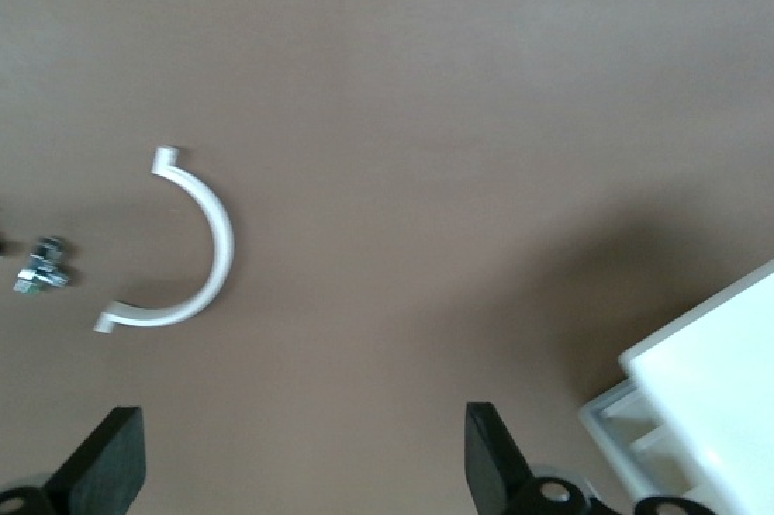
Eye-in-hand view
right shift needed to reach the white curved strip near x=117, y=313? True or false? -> False
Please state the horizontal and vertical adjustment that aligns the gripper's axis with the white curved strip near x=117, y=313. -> 21.1 cm left, then 7.1 cm down
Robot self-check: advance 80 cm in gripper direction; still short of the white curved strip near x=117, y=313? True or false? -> False
